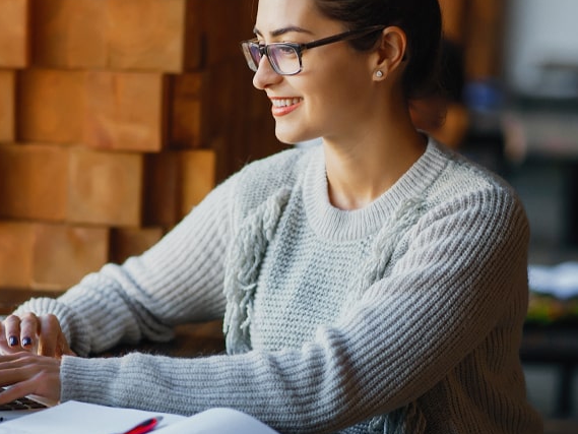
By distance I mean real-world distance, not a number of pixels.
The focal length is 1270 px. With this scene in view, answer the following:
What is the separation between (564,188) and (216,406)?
601 cm

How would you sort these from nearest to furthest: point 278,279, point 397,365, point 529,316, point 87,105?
point 397,365
point 278,279
point 87,105
point 529,316

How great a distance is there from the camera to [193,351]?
1.96 meters

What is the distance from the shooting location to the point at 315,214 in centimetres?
186

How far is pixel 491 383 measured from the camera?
1736 mm

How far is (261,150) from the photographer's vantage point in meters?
3.07

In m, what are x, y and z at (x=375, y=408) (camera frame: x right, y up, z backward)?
(0.10, -0.23, -1.55)

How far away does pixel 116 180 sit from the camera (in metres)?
2.28

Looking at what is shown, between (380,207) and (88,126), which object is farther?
(88,126)

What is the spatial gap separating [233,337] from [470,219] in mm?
420

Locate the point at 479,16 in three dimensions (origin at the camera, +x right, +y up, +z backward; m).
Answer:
(1.50, 1.57, -10.06)

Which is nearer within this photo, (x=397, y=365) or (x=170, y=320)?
(x=397, y=365)

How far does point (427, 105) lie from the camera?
9.34ft

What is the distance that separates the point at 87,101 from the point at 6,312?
1.37 ft

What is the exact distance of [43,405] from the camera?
1.55 meters

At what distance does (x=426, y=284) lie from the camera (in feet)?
5.22

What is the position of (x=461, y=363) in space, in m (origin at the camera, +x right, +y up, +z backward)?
(0.23, -0.20, -1.71)

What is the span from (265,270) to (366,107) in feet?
0.92

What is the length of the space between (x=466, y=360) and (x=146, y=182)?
32.0 inches

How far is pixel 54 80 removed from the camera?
2264 mm

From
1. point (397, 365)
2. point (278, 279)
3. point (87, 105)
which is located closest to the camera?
point (397, 365)

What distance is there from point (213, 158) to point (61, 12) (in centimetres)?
38
